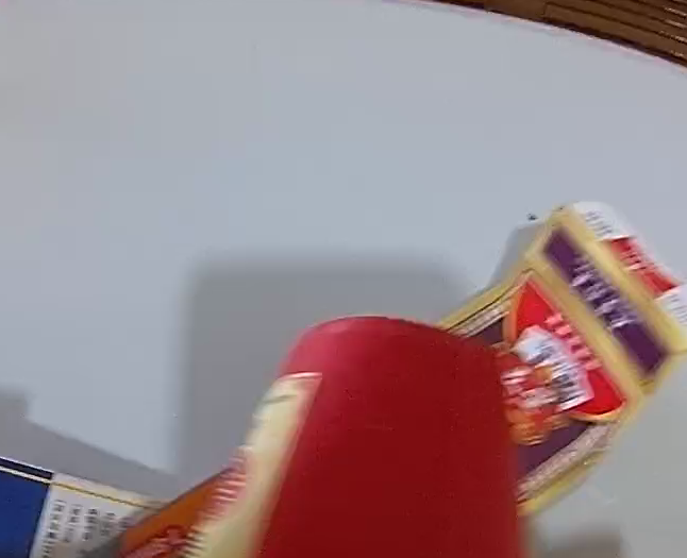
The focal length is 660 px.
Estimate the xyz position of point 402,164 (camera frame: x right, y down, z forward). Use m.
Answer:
(0.023, -0.045, 0.253)

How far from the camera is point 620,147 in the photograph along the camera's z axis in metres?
0.253

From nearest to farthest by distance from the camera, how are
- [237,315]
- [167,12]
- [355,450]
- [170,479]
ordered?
[355,450] → [170,479] → [237,315] → [167,12]

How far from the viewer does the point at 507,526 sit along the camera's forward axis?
0.128m

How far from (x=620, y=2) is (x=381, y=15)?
0.521 metres

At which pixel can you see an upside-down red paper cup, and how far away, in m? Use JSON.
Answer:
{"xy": [366, 537], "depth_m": 0.115}

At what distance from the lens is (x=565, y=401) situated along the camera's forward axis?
0.169 metres

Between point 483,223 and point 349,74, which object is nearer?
point 483,223

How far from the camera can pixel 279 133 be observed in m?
0.269

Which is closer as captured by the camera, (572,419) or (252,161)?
(572,419)

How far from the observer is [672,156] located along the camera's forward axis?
249 millimetres

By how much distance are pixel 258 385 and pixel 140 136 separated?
0.138 metres

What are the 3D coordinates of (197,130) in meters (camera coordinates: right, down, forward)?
(-0.061, -0.066, 0.276)

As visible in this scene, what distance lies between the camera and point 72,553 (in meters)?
0.147

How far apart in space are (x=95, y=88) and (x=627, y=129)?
0.810 ft

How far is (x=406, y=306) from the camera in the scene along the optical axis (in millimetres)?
216

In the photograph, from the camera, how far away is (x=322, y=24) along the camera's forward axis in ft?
1.028

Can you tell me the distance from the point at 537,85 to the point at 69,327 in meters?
0.219

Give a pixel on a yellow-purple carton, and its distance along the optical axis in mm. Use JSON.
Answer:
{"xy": [600, 324], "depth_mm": 173}
